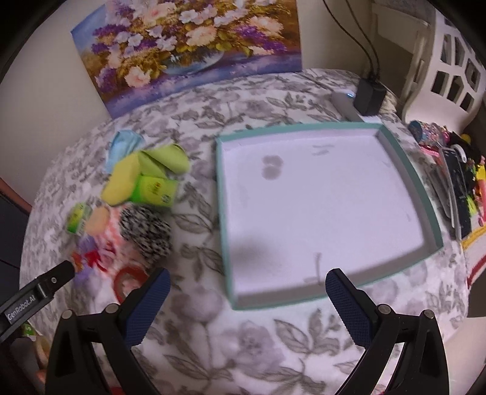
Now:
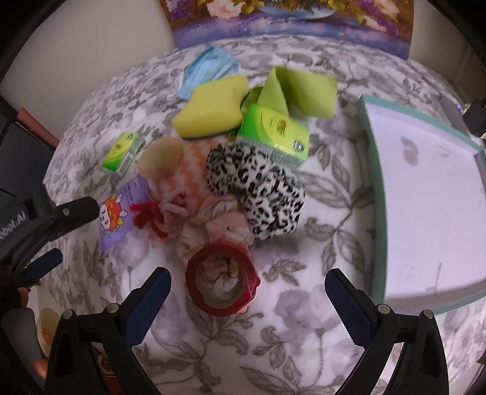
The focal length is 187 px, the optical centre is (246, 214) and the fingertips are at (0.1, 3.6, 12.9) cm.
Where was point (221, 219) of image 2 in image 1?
[129, 255]
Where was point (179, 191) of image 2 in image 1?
[107, 241]
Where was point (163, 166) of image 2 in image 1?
[98, 227]
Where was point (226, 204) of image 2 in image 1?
[130, 245]
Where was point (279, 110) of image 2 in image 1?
[156, 175]
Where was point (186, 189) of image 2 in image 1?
[113, 240]
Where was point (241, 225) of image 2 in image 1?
[139, 256]
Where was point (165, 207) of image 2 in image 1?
[101, 252]
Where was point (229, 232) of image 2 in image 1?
[133, 261]
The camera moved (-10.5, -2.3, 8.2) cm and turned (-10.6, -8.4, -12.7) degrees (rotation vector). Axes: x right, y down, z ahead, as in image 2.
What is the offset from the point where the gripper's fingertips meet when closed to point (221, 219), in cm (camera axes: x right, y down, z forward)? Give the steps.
Same point in image 1: (129, 255)
Lens distortion: too large to triangulate
Estimated depth ~ 14.6 cm
Right of the camera = (x - centre x) * depth / focal length = (221 - 246) * 14.6 / 187 = -2.0 cm
Down from the camera = (y - centre y) * depth / focal length = (219 - 214) * 14.6 / 187 = 0.4 cm
Offset = (right, down, depth) - fingertips = (-2.0, 0.4, 14.6) - (0.1, 3.6, 12.9) = (-2.1, -3.2, 1.7) cm
Between the fingers? no
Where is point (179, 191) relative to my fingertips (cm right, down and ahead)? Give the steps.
Same point in image 1: (107, 241)
Lens distortion: too large to triangulate
Estimated depth ~ 15.3 cm
Right of the camera ~ -5.8 cm
Down from the camera ~ -1.9 cm
Offset = (right, down, depth) - fingertips = (-5.8, -1.9, 15.3) - (0.1, 3.6, 12.9) = (-5.9, -5.5, 2.4) cm
Between the fingers? no
